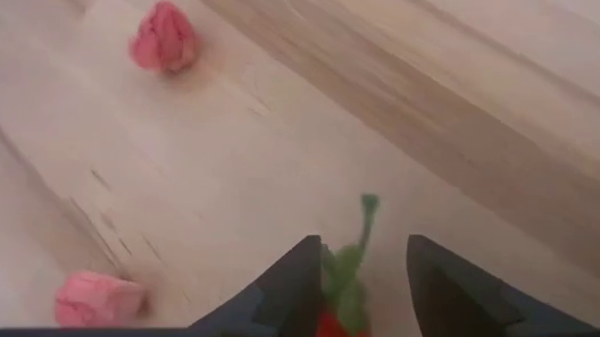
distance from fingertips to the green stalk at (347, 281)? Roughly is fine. 3 centimetres.
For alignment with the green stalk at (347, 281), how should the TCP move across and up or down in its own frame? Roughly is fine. Left by 1 centimetre and down by 2 centimetres.
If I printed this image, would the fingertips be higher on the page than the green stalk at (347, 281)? Yes.
